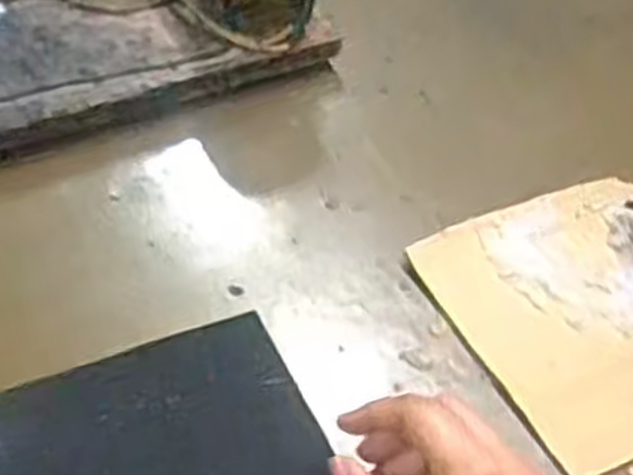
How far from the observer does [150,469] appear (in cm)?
46.0

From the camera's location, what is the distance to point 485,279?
53.7 centimetres

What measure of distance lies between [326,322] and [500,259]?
0.11 m

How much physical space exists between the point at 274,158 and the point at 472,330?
163 mm

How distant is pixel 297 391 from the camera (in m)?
0.48

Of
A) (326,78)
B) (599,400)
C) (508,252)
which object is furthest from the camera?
(326,78)

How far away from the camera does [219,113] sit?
599mm

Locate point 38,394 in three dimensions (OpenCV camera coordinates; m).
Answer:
(-0.138, 0.078, 0.460)

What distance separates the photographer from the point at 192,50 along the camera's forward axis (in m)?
0.61

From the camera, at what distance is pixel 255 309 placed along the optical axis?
0.51m

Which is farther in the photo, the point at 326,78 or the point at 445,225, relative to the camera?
the point at 326,78

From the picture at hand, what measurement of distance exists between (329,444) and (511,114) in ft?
0.95

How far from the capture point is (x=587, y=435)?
1.560 feet

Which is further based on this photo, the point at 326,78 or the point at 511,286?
the point at 326,78

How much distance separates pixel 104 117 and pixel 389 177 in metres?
0.18

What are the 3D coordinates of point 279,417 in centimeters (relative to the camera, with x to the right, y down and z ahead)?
(-1.9, 9.0, 47.4)

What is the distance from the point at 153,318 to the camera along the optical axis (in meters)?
0.51

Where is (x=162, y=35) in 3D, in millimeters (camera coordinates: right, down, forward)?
(-99, -129, 614)

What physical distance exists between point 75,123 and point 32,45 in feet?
0.23

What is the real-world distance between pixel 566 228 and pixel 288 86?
19.8cm

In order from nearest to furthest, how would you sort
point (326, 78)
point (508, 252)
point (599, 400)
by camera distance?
1. point (599, 400)
2. point (508, 252)
3. point (326, 78)

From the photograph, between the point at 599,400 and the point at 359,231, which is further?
the point at 359,231

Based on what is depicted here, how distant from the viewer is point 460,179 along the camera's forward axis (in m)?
0.60
